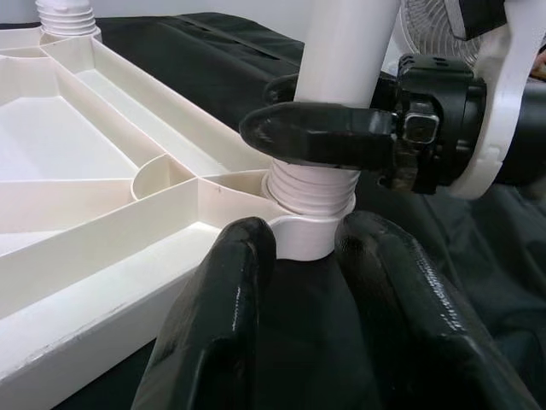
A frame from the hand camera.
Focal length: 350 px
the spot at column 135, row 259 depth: 6.9 in
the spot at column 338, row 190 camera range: 6.9 in
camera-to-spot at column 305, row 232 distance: 7.4 in
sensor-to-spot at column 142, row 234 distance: 6.9 in
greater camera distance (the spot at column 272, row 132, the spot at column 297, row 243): the spot at column 297, row 243
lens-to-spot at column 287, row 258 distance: 8.0 in
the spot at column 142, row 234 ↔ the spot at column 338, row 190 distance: 4.0 in
